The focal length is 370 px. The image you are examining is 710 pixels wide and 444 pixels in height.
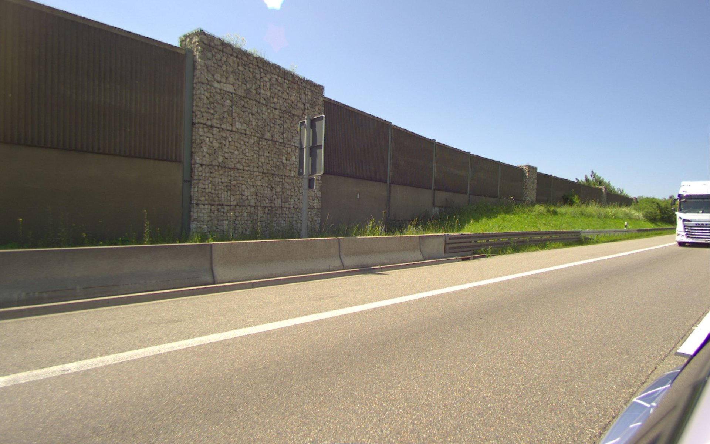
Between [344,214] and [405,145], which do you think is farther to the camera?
[405,145]

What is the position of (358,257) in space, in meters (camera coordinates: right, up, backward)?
(0.22, -1.09, -10.36)

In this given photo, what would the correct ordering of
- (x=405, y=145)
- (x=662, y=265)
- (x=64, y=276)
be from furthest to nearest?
1. (x=405, y=145)
2. (x=662, y=265)
3. (x=64, y=276)

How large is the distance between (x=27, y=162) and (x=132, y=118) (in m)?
2.17

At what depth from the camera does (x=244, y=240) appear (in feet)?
30.3

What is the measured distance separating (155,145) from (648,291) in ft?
37.5

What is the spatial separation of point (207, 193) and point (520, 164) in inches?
1187

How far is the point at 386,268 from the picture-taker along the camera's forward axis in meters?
10.7

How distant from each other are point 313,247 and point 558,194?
120 ft

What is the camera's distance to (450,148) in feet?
75.1

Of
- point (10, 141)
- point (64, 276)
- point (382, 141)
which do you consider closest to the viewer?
point (64, 276)

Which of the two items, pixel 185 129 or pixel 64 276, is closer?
pixel 64 276

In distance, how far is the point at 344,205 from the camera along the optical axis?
15.1 m

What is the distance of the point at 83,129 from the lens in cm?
794

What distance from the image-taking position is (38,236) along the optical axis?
7480 millimetres

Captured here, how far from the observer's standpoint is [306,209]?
12.9 meters

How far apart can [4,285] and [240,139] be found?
6.20 meters

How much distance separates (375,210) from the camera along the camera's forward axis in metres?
16.8

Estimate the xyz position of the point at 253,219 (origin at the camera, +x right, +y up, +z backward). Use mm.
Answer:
(-2885, -55, -10924)

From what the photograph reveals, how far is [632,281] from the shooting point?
8.71 metres

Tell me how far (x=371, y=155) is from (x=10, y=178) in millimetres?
12143

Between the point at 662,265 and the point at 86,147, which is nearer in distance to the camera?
the point at 86,147

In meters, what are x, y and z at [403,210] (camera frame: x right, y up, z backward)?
(2.76, 0.36, -18.82)
